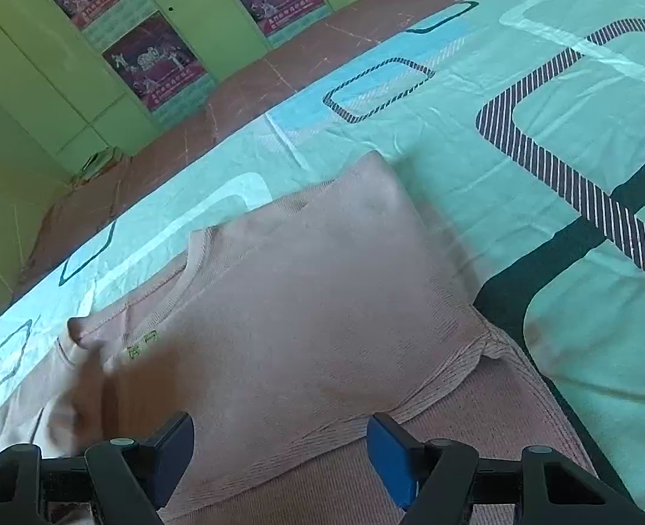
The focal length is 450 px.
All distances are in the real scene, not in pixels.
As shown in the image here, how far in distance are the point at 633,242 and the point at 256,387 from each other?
0.227 meters

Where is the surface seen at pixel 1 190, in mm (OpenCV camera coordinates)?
(-1391, -362, 1584)

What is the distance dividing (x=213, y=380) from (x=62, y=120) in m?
2.450

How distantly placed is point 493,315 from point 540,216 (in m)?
0.074

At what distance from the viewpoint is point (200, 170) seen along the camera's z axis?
0.522m

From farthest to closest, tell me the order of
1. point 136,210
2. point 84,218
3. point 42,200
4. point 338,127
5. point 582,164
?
point 42,200 > point 84,218 > point 136,210 > point 338,127 > point 582,164

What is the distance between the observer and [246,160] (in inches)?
18.59

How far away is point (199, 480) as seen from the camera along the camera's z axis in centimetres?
21.6

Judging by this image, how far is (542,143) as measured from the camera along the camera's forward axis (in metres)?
0.282

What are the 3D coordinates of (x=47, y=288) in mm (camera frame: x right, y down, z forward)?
(-388, 29, 549)

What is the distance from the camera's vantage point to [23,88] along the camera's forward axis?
191.2cm

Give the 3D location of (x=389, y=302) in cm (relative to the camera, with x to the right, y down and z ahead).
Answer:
(3.6, 2.1, 23.9)

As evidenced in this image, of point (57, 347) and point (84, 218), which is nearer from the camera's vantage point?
point (57, 347)

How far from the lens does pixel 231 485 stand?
0.206 meters

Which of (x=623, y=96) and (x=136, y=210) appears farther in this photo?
(x=136, y=210)

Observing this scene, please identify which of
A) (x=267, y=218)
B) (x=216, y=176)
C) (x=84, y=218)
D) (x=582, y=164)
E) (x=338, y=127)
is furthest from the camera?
(x=84, y=218)

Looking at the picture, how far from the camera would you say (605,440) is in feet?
0.468

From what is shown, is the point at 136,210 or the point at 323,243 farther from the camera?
the point at 136,210

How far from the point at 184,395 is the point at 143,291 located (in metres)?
0.158

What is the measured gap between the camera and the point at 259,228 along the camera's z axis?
0.359 metres

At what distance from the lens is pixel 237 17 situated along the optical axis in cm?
209.4

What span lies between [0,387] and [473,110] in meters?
0.597

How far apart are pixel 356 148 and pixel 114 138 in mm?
2304
